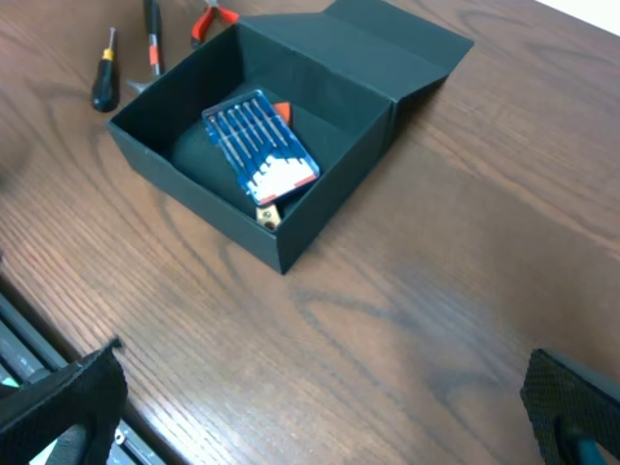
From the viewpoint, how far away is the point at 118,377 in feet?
0.315

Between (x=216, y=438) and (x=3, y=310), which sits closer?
(x=216, y=438)

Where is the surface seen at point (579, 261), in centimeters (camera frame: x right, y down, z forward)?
(26.4, 2.8, 40.0)

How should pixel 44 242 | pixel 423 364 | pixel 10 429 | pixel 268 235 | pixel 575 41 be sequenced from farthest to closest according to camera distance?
1. pixel 575 41
2. pixel 44 242
3. pixel 423 364
4. pixel 268 235
5. pixel 10 429

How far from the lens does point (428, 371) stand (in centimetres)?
35.2

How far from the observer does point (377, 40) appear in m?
0.537

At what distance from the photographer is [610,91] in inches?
20.12

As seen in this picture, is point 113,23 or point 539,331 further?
point 113,23

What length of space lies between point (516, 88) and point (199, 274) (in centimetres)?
43.7

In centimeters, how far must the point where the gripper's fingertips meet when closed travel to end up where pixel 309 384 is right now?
26.8

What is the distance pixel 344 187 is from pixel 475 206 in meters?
0.144

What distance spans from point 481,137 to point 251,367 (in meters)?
0.352

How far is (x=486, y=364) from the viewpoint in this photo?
0.354 metres

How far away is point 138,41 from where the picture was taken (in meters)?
0.547

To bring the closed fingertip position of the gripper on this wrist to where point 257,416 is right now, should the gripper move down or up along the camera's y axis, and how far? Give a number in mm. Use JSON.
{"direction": "down", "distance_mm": 113}

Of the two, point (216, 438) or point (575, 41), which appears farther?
point (575, 41)

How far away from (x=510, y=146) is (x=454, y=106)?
8.2 cm

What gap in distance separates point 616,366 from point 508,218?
16.0cm

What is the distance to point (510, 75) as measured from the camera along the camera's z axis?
0.522 metres

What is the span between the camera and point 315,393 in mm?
344

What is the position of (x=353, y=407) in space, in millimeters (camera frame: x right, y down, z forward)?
(35, 142, 339)

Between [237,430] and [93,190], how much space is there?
0.281 metres

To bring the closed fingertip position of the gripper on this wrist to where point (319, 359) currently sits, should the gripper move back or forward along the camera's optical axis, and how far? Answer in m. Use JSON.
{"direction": "forward", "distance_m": 0.262}

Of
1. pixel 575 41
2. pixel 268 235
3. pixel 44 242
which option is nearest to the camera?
pixel 268 235

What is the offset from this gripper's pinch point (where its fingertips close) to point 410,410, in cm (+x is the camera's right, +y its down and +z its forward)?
(7.9, 11.0, 24.2)

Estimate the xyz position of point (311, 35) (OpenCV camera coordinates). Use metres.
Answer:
(0.003, -0.223, 0.473)

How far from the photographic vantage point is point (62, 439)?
0.084 meters
